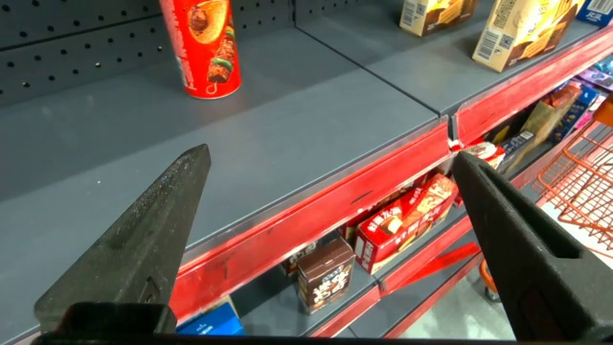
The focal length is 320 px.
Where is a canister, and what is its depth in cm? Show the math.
Pixel: (200, 48)
Opposite edges: (174, 51), (236, 43)
Apparent size = sqrt((236 - 174)^2 + (51 - 43)^2) = 63 px
True size: about 6.1 cm
Distance from the camera = focal length * true size / apparent size = 320 * 6.1 / 63 = 31.0 cm
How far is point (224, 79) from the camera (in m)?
0.338
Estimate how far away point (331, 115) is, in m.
0.330
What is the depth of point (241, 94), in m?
0.358
